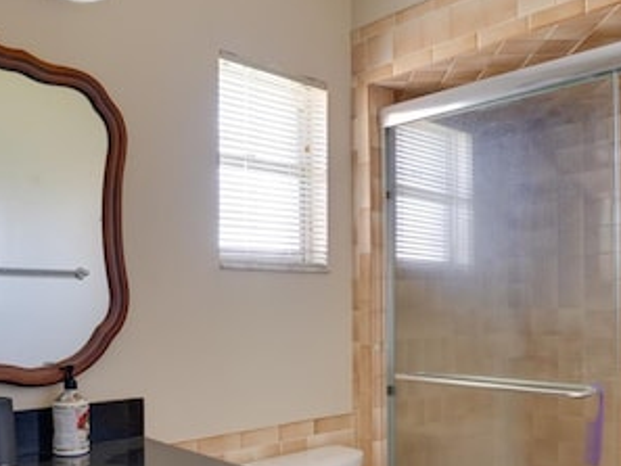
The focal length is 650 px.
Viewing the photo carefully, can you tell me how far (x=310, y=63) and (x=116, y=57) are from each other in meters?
0.74

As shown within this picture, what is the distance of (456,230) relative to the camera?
2.23m

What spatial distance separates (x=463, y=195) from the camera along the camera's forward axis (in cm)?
224

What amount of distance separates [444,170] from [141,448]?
1.36 m

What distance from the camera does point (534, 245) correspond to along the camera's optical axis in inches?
81.5

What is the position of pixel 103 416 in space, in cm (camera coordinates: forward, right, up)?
(161, -54, -48)

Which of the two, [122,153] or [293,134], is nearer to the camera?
[122,153]

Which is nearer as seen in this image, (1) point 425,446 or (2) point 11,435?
(2) point 11,435

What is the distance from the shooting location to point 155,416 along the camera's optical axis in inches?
68.3

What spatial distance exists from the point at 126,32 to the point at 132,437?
3.62 feet

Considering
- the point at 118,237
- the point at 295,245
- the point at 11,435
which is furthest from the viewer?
the point at 295,245

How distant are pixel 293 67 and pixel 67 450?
1.41 meters

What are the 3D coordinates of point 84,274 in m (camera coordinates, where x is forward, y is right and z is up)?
(1.64, -0.59, -0.11)

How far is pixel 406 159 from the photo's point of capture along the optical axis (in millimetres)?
2369

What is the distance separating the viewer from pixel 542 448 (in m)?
2.01

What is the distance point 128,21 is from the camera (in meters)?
1.80

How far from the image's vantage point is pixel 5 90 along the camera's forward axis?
61.2 inches

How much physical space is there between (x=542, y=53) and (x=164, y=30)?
1.14 metres

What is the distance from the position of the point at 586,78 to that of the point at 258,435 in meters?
1.44

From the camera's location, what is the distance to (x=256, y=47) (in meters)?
2.11

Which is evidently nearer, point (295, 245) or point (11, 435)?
point (11, 435)

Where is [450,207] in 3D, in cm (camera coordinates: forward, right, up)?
(226, 46, 8)

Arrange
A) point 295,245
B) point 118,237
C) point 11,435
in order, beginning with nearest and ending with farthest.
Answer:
point 11,435
point 118,237
point 295,245
